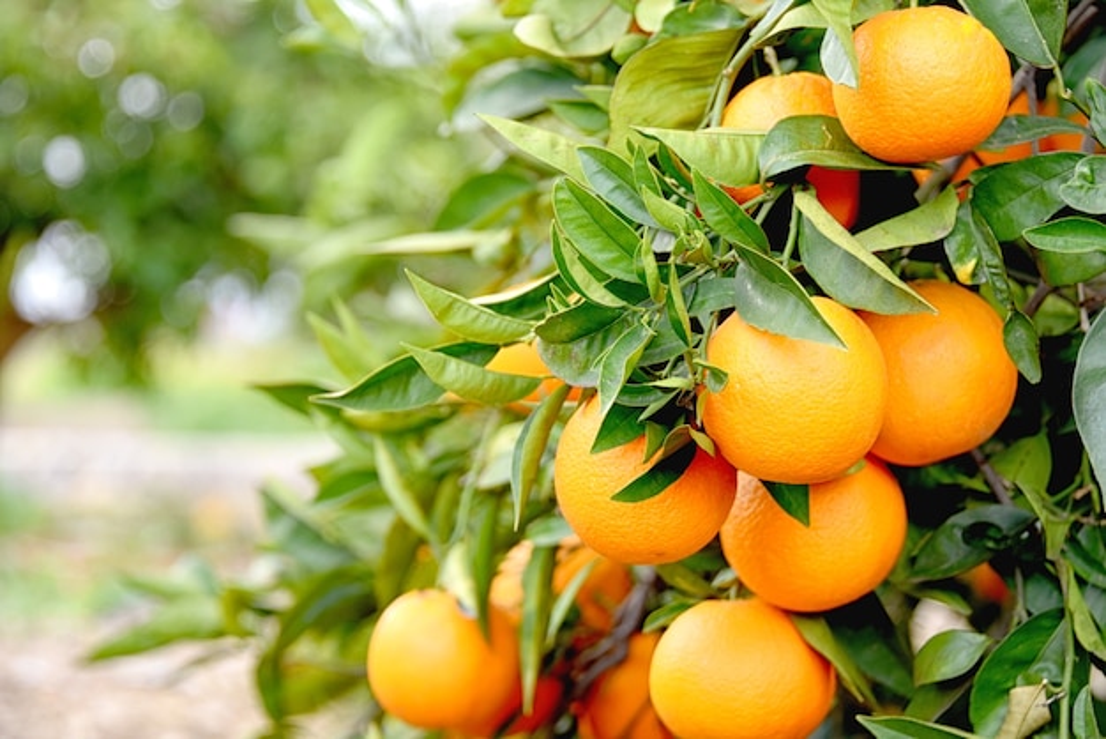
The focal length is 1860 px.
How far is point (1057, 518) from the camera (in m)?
0.829
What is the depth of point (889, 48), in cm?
75.1
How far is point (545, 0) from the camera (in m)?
0.939
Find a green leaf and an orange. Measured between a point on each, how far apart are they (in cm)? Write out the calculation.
Green leaf: pixel (403, 382), depth: about 84.9 cm
Orange: pixel (795, 398), depth: about 73.1 cm
Gap across the image: about 16.4 cm
Depth gap = 84.9 - 73.1 = 11.8 cm
Total distance = sqrt(gap across the image^2 + depth gap^2) = sqrt(16.4^2 + 11.8^2) = 20.2 cm
